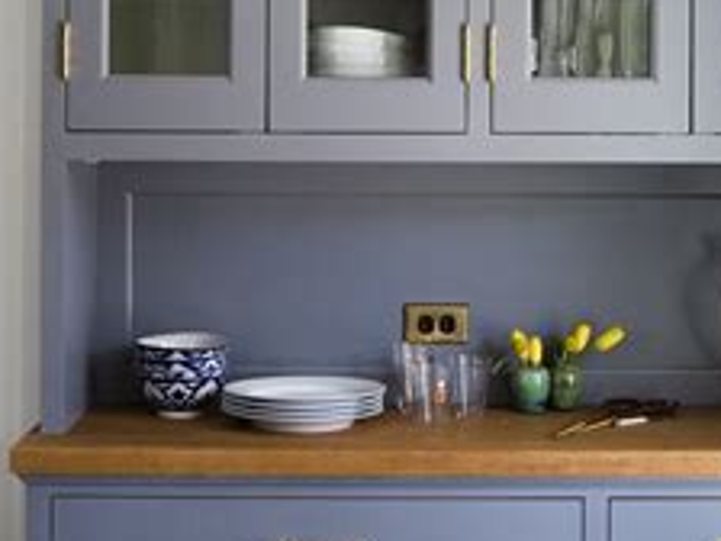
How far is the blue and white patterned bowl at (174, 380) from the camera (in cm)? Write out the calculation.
Edge pixels: (132, 369), (227, 369)
Physical size ≈ 16.2 cm
Apparent size = 227 - 132 = 95 px
Focal length ≈ 1320 px
Depth = focal length * physical size / apparent size = 1320 * 16.2 / 95 = 225.1 cm
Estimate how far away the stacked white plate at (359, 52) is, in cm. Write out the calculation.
Edge pixels: (308, 52), (408, 53)
Physical size ≈ 16.0 cm
Apparent size = sqrt((408 - 308)^2 + (53 - 52)^2) = 100 px
Depth = focal length * physical size / apparent size = 1320 * 16.0 / 100 = 211.2 cm
